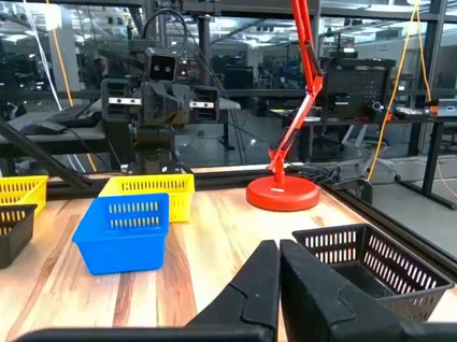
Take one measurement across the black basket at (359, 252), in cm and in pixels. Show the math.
Actual size ≈ 16.3 cm
Edge pixels: (323, 228), (436, 304)
Size in pixels = sqrt((436 - 323)^2 + (304 - 228)^2) = 136 px
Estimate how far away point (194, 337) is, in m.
0.034
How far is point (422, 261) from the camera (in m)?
0.382
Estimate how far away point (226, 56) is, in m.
3.461
